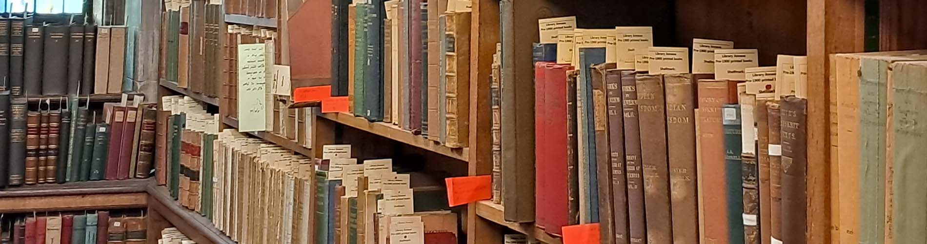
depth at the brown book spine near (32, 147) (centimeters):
487.9
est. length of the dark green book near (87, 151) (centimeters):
17.4
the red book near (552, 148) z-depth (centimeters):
247.7
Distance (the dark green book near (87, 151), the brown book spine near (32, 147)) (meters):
0.170
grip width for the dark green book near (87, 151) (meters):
0.034
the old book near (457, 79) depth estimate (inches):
106.1
